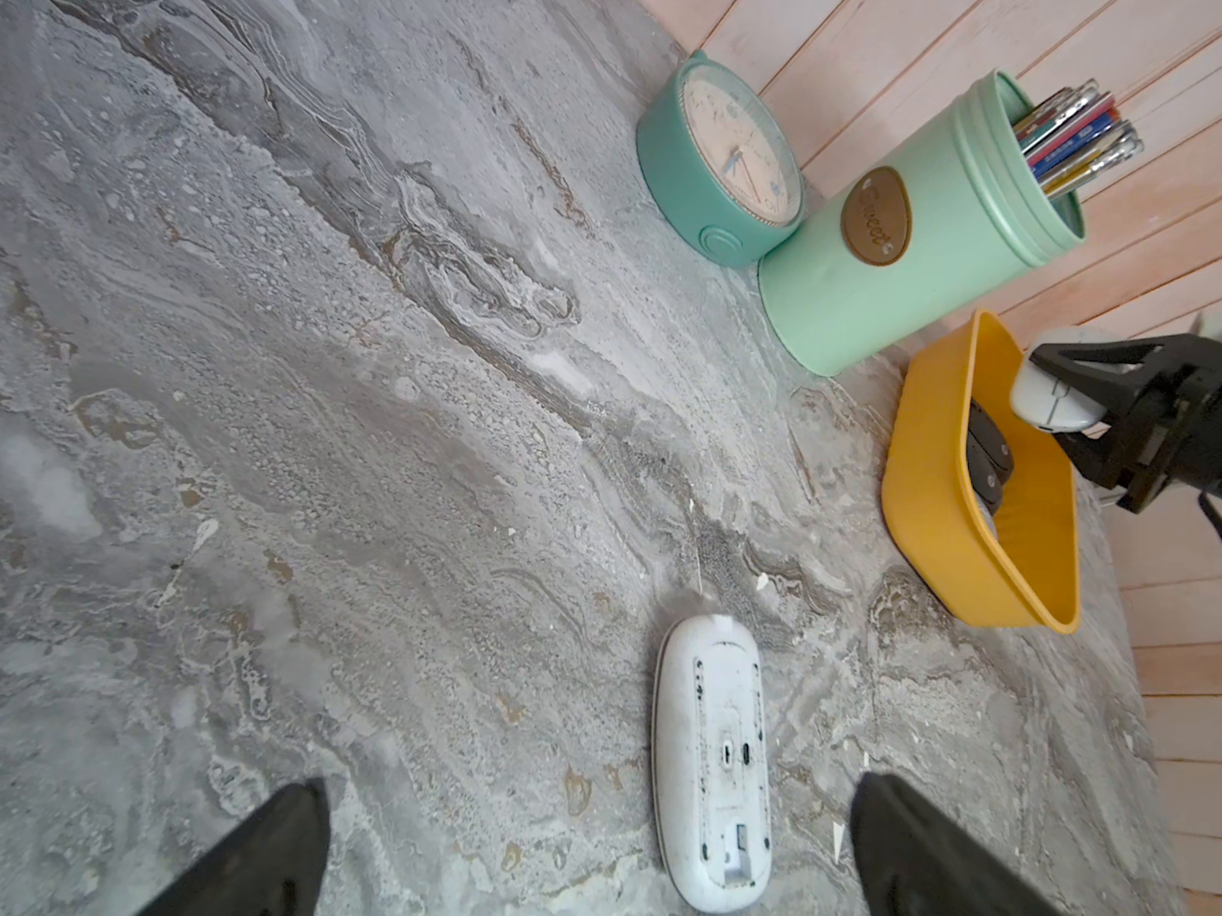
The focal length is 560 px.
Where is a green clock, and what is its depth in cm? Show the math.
Position in the image: (716, 162)
Endpoints: (661, 91), (777, 243)
Apparent size = √((777 − 661)² + (243 − 91)²) = 191 px
Real size ≈ 11.2 cm
Depth = focal length × real size / apparent size = 560 × 11.2 / 191 = 32.8 cm
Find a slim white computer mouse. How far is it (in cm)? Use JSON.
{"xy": [711, 769], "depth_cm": 23.0}
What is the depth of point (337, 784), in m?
0.179
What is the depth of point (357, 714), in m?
0.187
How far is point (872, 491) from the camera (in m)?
0.406
